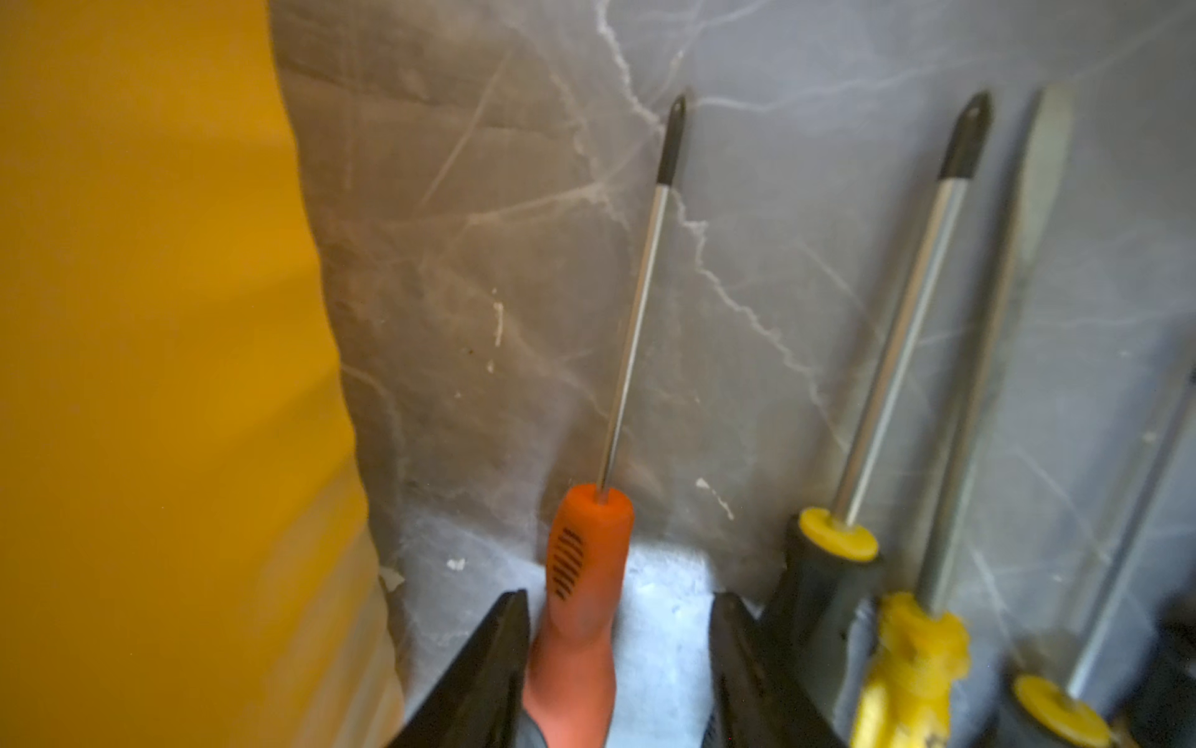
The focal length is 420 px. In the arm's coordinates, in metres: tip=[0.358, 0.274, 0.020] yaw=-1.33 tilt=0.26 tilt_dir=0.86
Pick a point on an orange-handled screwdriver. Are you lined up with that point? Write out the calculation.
Orange-handled screwdriver: pixel (586, 569)
Going straight down, the gripper lands at: (604, 614)
Offset right in the image ≈ -0.003 m
Offset up in the image ≈ 0.013 m
Image right, in the arm's axes = (cos(yaw), sin(yaw)) = (cos(-1.33), sin(-1.33)) = (0.238, -0.971)
Image up, in the arm's axes = (-sin(yaw), cos(yaw)) = (0.971, 0.238)
Move = offset right × image right + offset up × image up = -0.003 × (0.238, -0.971) + 0.013 × (0.971, 0.238) = (0.012, 0.006) m
Target = tip + move = (0.358, 0.274) + (0.012, 0.006) = (0.370, 0.280) m
Length of the move = √(0.012² + 0.006²) = 0.013 m
Lined up (within 0.02 m)? 0.013 < 0.02, so yes
